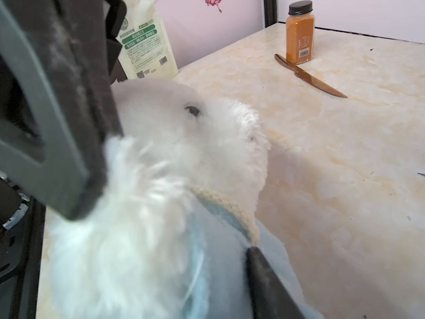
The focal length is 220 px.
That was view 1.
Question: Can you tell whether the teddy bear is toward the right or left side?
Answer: left

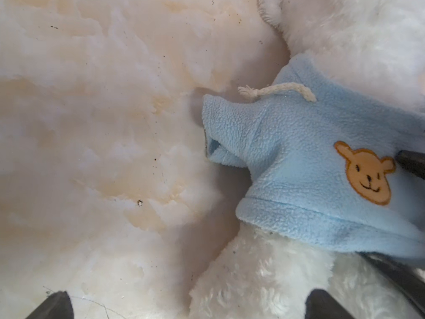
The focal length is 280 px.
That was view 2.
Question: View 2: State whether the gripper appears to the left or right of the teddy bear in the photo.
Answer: left

